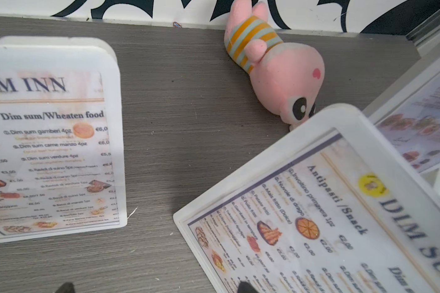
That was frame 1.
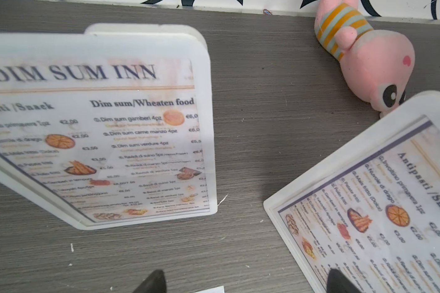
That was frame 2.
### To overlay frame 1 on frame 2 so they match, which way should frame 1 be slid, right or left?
right

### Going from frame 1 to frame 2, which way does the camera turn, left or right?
left

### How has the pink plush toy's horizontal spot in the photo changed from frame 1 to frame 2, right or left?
right

